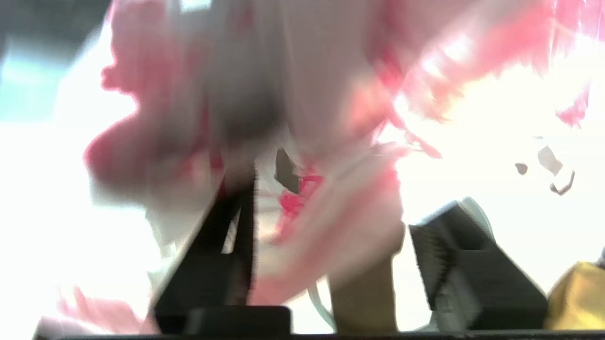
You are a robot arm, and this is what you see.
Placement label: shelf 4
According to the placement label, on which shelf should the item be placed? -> The item should be placed on shelf 4.
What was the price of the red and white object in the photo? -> The photo cannot show that.
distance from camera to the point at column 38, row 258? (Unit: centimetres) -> 32.9 cm
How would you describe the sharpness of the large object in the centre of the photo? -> It is heavily blurred.
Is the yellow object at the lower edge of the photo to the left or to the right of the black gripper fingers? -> Right
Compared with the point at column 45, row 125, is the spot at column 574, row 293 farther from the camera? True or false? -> true
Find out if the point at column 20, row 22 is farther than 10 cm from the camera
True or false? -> true
